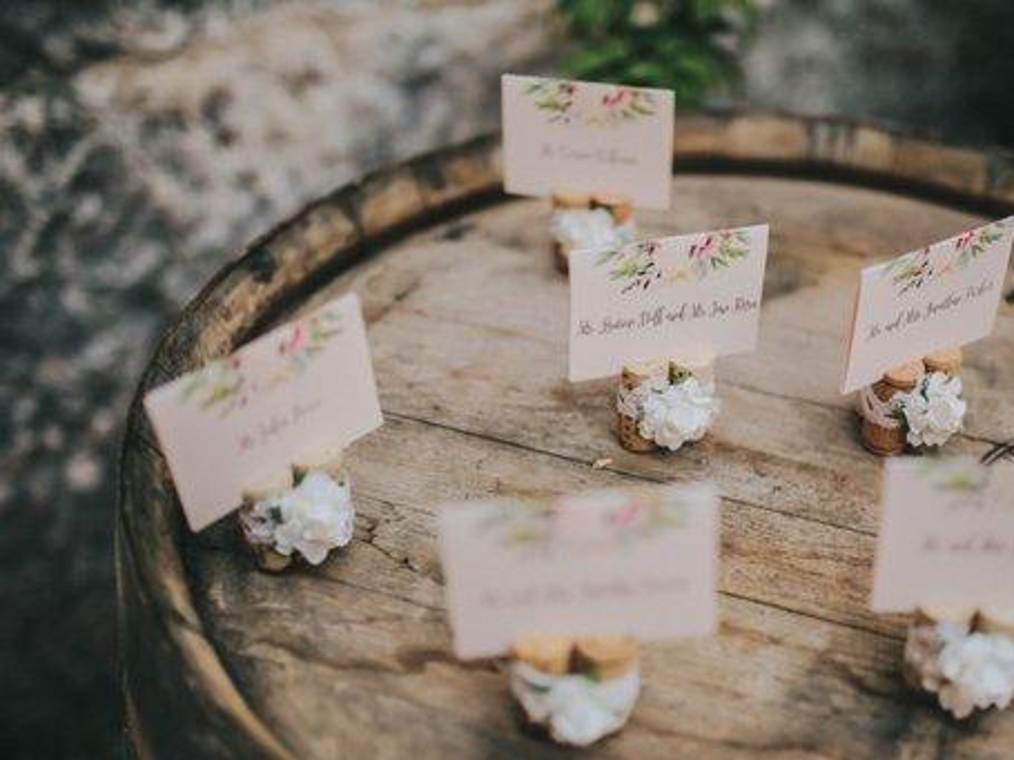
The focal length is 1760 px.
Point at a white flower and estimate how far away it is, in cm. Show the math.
Position in the image: (573, 703)
Opposite edges: (511, 692), (629, 709)
Apparent size = sqrt((629 - 511)**2 + (709 - 692)**2) = 119 px
Real size ~ 4.0 cm
Distance from the camera = focal length * real size / apparent size = 1760 * 4.0 / 119 = 59.2 cm
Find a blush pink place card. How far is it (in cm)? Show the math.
Position in the image: (582, 567)
Opposite edges: (446, 580), (718, 553)
Apparent size = sqrt((718 - 446)**2 + (580 - 553)**2) = 273 px
Real size ~ 8.9 cm
Distance from the camera = focal length * real size / apparent size = 1760 * 8.9 / 273 = 57.4 cm
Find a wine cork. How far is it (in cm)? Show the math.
Position in the image: (883, 393)
Opposite edges: (876, 453), (908, 362)
Apparent size = sqrt((908 - 876)**2 + (453 - 362)**2) = 96 px
Real size ~ 3.9 cm
Distance from the camera = focal length * real size / apparent size = 1760 * 3.9 / 96 = 71.5 cm
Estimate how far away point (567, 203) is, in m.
0.815
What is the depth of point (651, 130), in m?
0.786
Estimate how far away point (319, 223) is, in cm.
79.5
